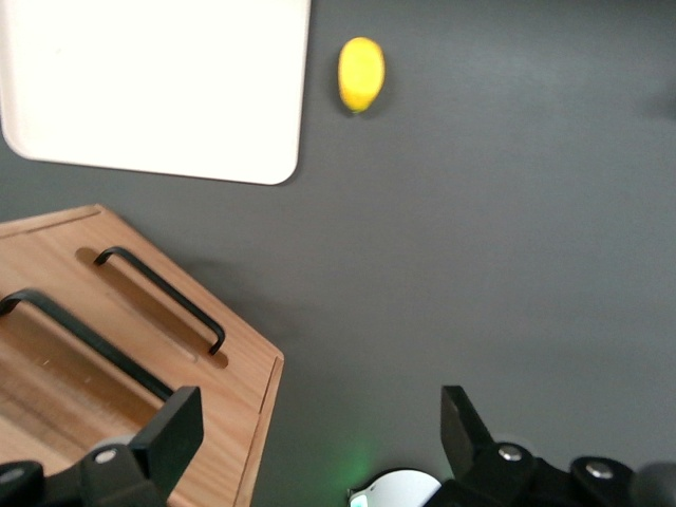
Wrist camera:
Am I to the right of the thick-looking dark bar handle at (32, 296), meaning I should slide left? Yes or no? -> yes
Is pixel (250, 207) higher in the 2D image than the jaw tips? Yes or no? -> yes
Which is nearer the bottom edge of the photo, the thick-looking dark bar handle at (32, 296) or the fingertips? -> the fingertips
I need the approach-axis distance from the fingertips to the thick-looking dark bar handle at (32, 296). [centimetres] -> 15.5 cm
